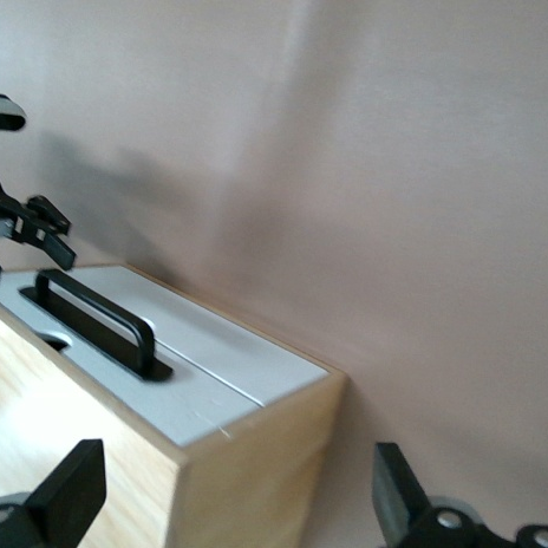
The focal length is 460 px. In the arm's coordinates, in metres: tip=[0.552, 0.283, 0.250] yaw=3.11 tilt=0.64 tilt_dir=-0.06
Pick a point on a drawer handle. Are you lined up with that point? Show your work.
Drawer handle: at (137, 357)
Going straight down, the gripper lands at: (444, 333)
Offset right in the image: about -0.188 m
Offset up in the image: about -0.014 m
Image right, in the arm's axes = (cos(yaw), sin(yaw)) = (cos(3.11), sin(3.11)) = (-1.000, 0.032)
Image up, in the arm's axes = (-sin(yaw), cos(yaw)) = (-0.032, -1.000)
Move = offset right * image right + offset up * image up = -0.188 * (-1.000, 0.032) + (-0.014) * (-0.032, -1.000) = (0.188, 0.008) m
Goal = tip + move = (0.552, 0.283) + (0.188, 0.008) = (0.740, 0.291) m
Distance to move = sqrt(0.188^2 + 0.008^2) = 0.188 m
Lined up (within 0.02 m)? 0.188 >= 0.02, so no
